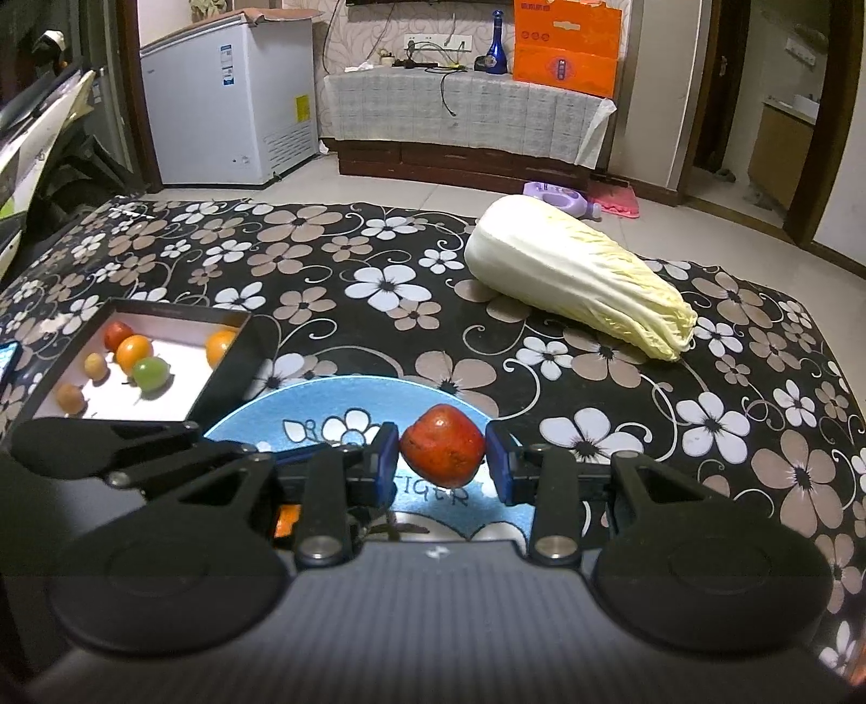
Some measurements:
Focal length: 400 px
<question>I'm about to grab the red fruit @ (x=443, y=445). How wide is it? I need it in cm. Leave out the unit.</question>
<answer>2.8</answer>
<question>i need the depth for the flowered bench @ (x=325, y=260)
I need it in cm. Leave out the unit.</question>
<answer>39.7</answer>
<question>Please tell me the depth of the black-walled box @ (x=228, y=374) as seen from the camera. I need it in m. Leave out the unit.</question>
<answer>0.236</answer>
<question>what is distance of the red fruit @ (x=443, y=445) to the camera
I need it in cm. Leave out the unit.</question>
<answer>13.2</answer>
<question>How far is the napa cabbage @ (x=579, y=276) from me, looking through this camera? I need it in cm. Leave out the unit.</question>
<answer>29.2</answer>
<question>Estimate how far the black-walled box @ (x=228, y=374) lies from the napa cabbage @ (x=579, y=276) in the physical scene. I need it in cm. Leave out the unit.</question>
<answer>26.1</answer>
